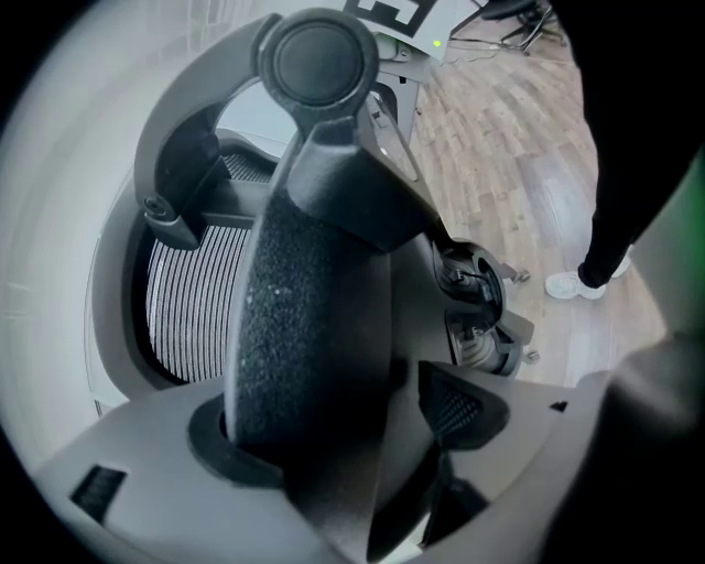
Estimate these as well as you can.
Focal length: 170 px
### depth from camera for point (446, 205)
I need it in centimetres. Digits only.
102.9

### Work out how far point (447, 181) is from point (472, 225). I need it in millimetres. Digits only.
441

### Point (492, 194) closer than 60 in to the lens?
Yep

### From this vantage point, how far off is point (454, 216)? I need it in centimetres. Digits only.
96.7

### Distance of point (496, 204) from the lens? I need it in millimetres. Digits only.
720

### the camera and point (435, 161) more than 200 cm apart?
Nope

